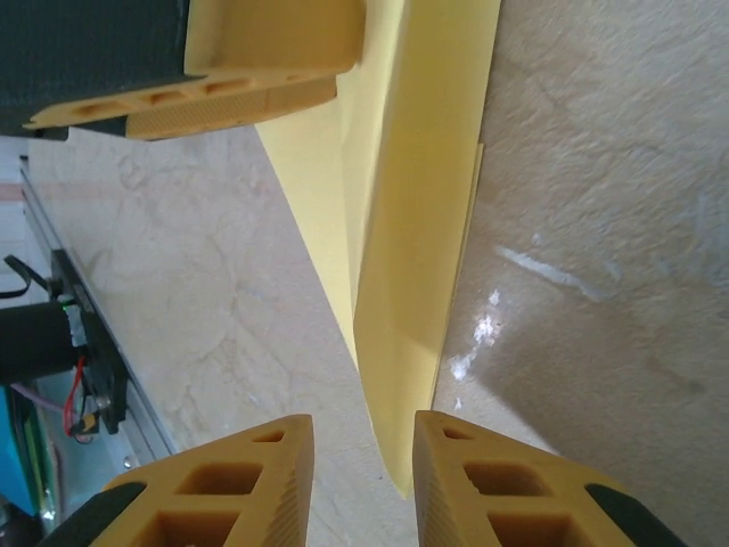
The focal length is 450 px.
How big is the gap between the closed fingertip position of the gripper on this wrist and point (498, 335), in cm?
3.7

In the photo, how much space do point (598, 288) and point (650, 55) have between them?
0.041m

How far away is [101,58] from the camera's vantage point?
64 millimetres

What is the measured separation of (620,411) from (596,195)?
4.1cm

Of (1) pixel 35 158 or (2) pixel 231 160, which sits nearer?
(2) pixel 231 160

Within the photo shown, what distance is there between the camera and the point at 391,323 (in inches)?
4.66

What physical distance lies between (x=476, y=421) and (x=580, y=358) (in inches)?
1.24

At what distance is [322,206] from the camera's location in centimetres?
13.9

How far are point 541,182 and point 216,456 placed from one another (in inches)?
3.08

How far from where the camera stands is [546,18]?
0.085 meters

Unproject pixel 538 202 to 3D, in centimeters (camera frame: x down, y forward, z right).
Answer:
(-1.4, 9.1, 3.6)

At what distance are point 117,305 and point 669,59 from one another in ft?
1.135

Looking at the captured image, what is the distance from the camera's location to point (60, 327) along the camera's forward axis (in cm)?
36.5

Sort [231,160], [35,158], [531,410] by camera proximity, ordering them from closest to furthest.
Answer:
[531,410], [231,160], [35,158]

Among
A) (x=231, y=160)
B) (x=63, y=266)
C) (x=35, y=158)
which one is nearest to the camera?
(x=231, y=160)

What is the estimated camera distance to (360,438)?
142 mm

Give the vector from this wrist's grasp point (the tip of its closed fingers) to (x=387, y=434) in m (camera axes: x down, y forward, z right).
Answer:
(0.013, 0.034, 0.007)

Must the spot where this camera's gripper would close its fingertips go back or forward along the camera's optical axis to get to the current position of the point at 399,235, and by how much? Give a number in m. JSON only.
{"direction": "forward", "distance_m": 0.018}

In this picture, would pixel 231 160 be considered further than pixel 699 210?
Yes

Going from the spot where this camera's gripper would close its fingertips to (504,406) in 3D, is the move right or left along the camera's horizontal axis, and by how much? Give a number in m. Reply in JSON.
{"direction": "right", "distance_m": 0.032}

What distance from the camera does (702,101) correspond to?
7.0 centimetres

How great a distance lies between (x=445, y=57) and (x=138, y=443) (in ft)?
1.143

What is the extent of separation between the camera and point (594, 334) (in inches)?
3.39

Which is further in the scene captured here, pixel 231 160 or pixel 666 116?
pixel 231 160

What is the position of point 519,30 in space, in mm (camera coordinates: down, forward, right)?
(-48, 89, 32)

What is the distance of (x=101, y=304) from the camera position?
0.362 meters

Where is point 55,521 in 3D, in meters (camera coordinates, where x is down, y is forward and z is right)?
(0.392, 0.697, -0.480)
